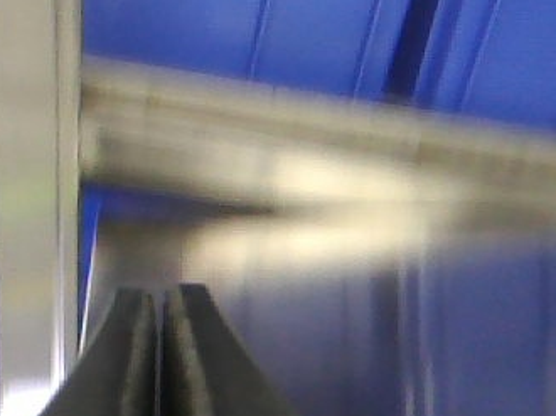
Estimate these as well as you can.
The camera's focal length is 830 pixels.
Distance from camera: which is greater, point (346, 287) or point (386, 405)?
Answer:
point (346, 287)
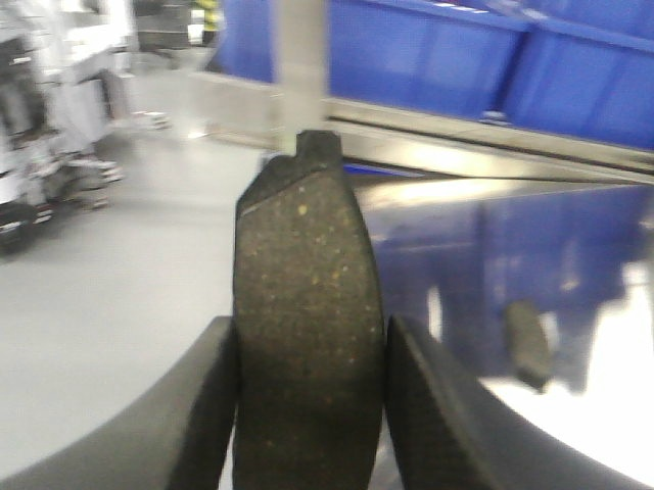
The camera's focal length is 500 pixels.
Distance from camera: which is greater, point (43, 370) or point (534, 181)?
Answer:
point (43, 370)
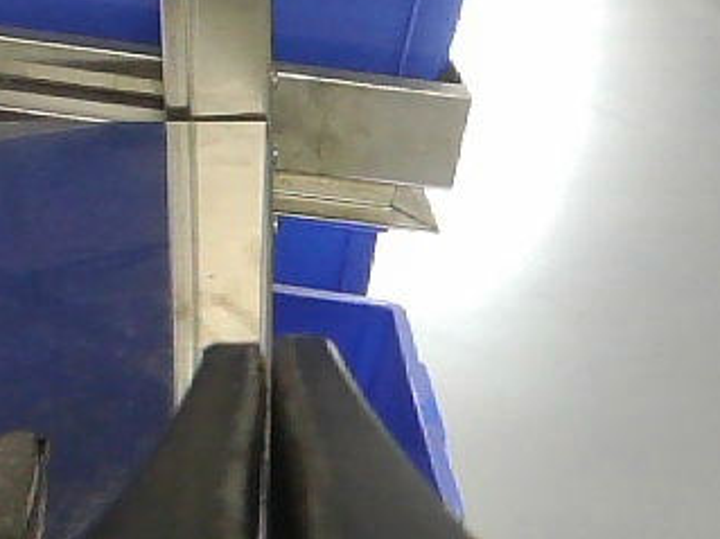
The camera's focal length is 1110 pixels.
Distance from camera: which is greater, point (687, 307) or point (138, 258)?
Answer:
point (687, 307)
